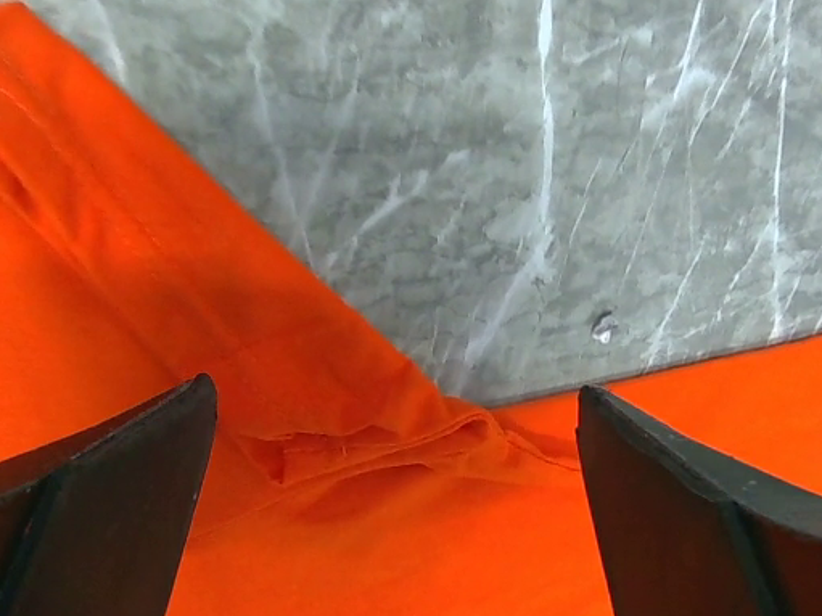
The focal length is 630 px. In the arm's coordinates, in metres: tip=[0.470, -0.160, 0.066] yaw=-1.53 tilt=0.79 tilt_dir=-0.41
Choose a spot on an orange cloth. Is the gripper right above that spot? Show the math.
Orange cloth: pixel (394, 547)
Where the gripper would land: (343, 357)
Gap right in the picture ~ 0.020 m
Gap up in the picture ~ -0.071 m
Picture right, in the arm's axes = (cos(yaw), sin(yaw)) = (cos(-1.53), sin(-1.53)) = (0.041, -0.999)
Picture up, in the arm's axes = (-sin(yaw), cos(yaw)) = (0.999, 0.041)
Move = gap right * picture right + gap up * picture up = 0.020 * (0.041, -0.999) + (-0.071) * (0.999, 0.041) = (-0.070, -0.023) m
New position = tip + move = (0.470, -0.160) + (-0.070, -0.023) = (0.400, -0.183) m
Length of the move = sqrt((-0.070)**2 + (-0.023)**2) = 0.074 m
Lined up (within 0.02 m)? 0.074 >= 0.02, so no
